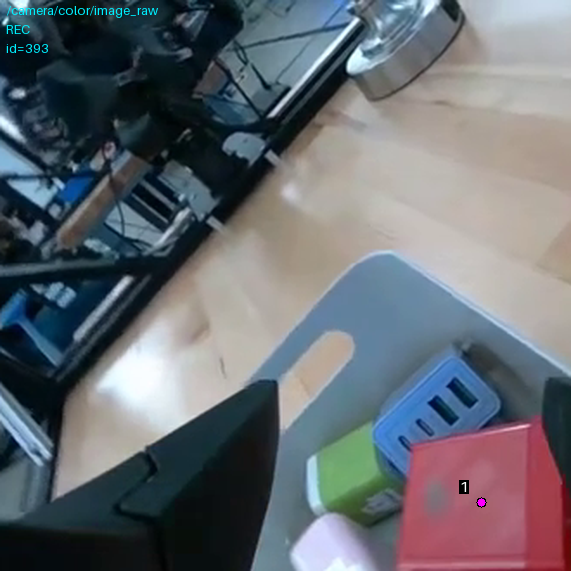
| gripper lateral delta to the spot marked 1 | right 0.02 m |
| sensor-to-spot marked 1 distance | 0.16 m |
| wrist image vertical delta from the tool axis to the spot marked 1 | down 0.05 m |
